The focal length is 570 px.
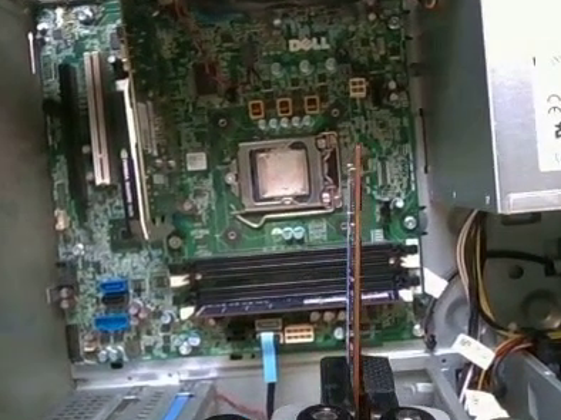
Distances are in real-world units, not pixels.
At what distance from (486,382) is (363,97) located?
7.88 inches

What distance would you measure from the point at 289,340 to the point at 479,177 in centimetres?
17.6

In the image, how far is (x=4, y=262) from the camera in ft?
1.087

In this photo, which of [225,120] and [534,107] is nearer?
[534,107]

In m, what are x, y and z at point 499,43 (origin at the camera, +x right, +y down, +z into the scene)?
(0.089, -0.068, 0.223)

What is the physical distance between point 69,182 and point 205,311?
0.128 metres

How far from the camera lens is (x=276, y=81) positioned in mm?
371

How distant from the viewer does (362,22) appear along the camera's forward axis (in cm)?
36.6

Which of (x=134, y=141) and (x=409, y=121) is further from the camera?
(x=409, y=121)

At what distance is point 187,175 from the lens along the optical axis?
0.381 meters

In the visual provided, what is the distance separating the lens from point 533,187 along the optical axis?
22.5cm

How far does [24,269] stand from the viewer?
13.78 inches

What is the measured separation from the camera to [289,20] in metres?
0.370

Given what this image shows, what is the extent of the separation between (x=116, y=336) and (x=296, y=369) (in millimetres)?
126

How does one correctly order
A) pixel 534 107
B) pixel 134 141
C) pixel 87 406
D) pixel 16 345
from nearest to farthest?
pixel 534 107 < pixel 134 141 < pixel 16 345 < pixel 87 406

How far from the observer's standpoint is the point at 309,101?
1.199 ft

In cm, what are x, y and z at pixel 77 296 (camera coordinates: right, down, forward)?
(-13.7, 5.9, 38.8)

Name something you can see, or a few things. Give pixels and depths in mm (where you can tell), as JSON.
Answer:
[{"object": "processor socket", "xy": [279, 171], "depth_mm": 370}, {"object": "ram", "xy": [355, 229]}]
